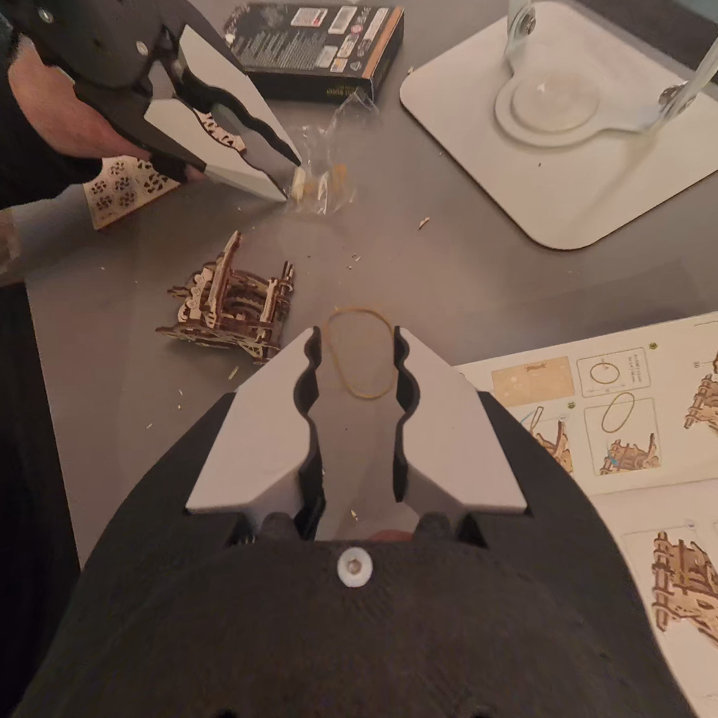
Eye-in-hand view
1. How far is pixel [435, 175] from pixel [242, 475], in inches? Format: JSON
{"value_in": 10.5}
2. Pixel [272, 106] or pixel [328, 303], farther from camera? Format: JSON
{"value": "pixel [272, 106]"}
3. Tell me how far into the scene pixel [135, 57] sits, measured from the camera. Measure in inches. Format: JSON
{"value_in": 7.3}
